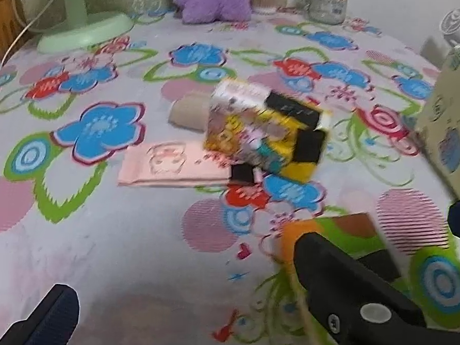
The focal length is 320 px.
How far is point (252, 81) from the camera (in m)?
0.31
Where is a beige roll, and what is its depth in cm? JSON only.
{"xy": [187, 113], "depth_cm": 24.2}
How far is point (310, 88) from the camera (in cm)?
30.0
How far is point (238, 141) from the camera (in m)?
0.20
